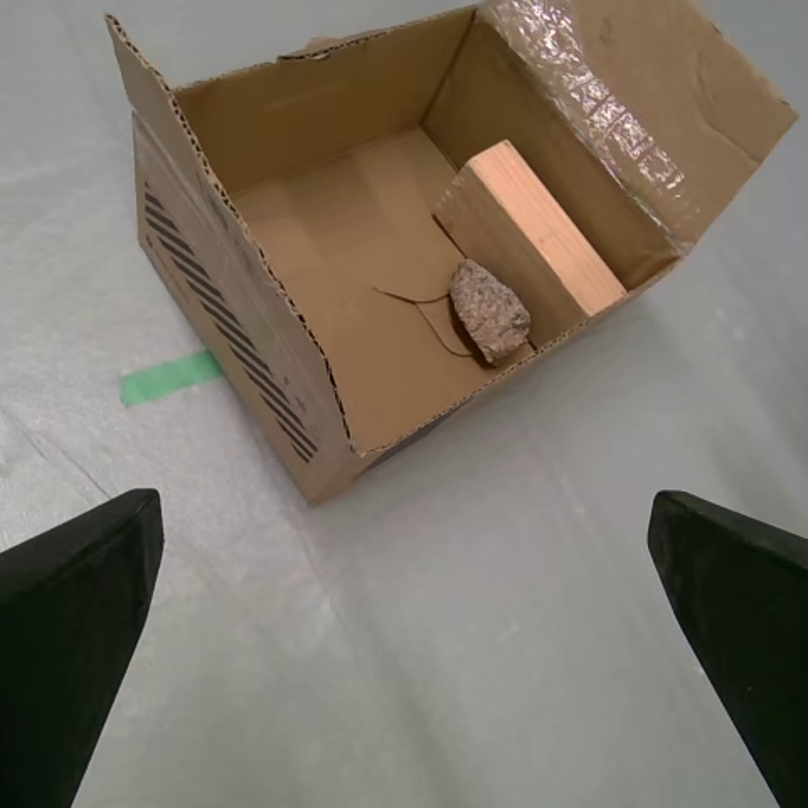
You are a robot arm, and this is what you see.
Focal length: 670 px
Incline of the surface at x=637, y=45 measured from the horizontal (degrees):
59
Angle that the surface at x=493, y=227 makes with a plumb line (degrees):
1
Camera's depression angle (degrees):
62
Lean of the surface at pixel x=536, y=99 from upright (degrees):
0
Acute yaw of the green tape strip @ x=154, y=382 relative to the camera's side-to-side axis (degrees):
28
